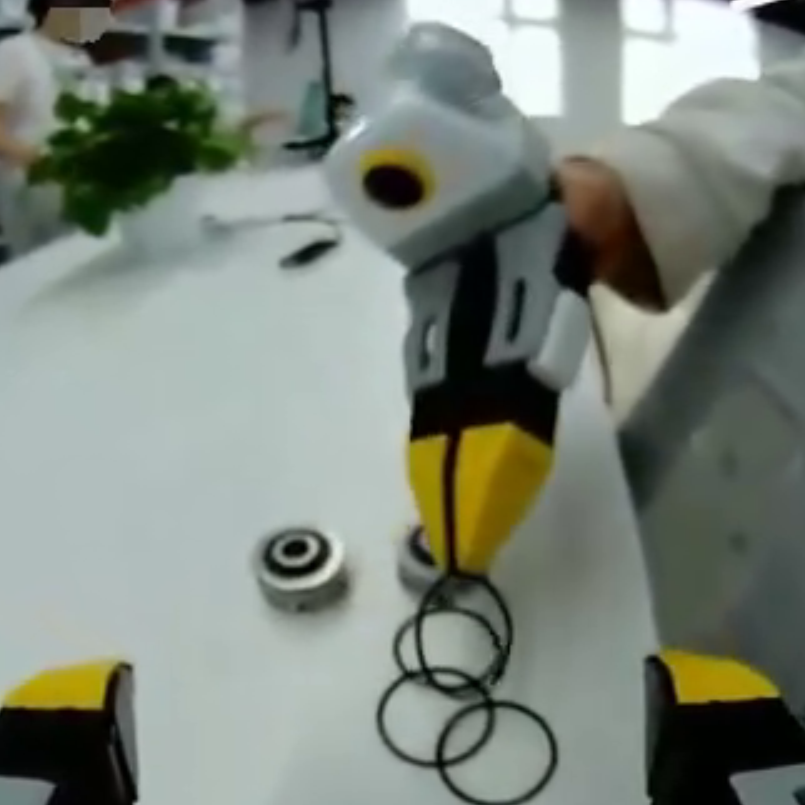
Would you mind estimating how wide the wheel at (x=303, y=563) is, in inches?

1.6 in

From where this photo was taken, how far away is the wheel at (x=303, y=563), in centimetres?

22.2 cm

